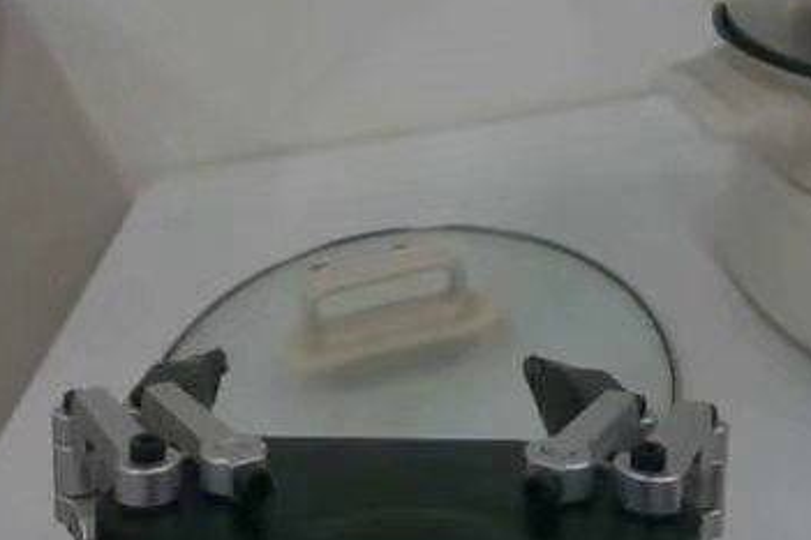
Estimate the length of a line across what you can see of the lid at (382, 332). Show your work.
Physical size: about 27.5 cm
Endpoints: (188, 332), (659, 332)
Size in pixels = 659 - 188 = 471 px
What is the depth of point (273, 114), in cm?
69.2
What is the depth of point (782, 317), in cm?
37.1
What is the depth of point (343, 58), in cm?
66.7
